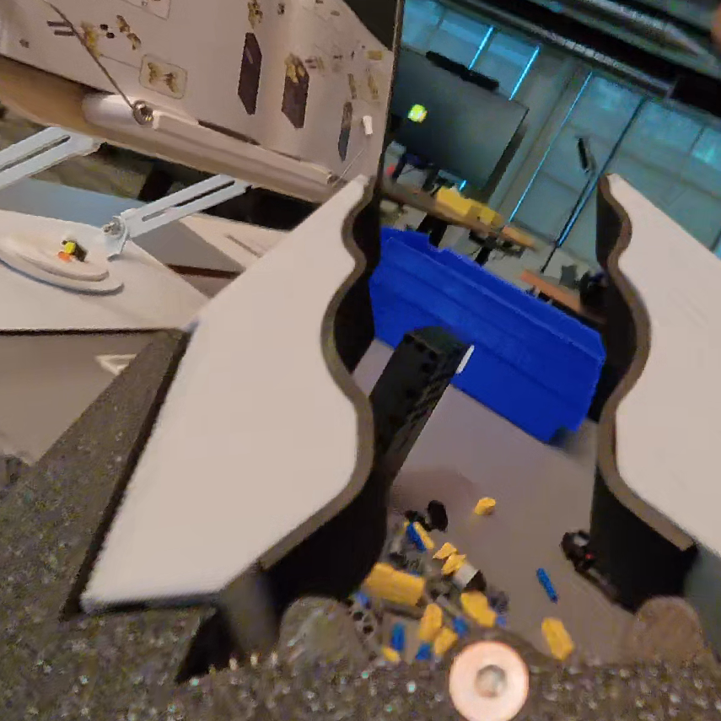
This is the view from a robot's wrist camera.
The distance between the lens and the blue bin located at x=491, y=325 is 67 centimetres.
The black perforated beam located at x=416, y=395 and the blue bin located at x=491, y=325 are 32 centimetres apart.
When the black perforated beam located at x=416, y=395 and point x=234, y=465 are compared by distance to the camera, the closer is point x=234, y=465.
